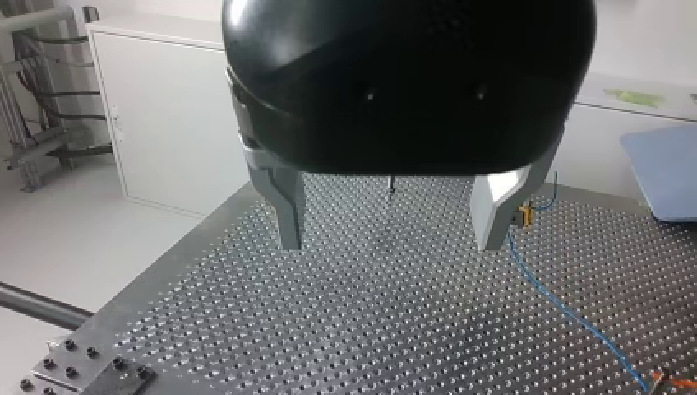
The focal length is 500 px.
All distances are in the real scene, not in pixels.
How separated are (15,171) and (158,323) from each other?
2.287m

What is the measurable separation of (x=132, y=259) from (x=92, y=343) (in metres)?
1.429

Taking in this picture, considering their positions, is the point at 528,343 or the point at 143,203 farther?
the point at 143,203

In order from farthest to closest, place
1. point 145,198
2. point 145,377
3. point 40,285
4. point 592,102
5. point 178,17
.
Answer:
point 145,198
point 178,17
point 40,285
point 592,102
point 145,377

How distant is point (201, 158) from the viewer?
1.886 meters

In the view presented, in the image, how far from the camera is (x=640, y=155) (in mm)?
1124

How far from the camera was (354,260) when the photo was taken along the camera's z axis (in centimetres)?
74.2

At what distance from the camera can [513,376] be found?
1.885 ft

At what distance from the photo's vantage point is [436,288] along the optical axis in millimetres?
696

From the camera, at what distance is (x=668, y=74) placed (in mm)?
1461

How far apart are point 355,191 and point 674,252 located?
535 mm

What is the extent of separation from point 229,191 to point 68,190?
2.996 ft

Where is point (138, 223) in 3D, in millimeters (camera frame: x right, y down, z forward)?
(-904, 41, 2105)

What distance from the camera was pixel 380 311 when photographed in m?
0.651

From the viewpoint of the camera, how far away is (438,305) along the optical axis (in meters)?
0.668

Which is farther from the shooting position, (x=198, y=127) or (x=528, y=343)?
(x=198, y=127)

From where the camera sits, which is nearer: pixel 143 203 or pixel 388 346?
pixel 388 346

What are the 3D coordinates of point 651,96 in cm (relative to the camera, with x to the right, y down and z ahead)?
(81.7, -32.1, 137.6)

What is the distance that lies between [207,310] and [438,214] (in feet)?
1.381

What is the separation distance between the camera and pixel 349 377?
1.832 ft

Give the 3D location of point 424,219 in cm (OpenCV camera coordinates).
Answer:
(12.1, 1.1, 85.0)

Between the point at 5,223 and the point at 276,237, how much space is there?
6.067 ft

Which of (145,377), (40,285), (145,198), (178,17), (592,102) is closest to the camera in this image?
(145,377)
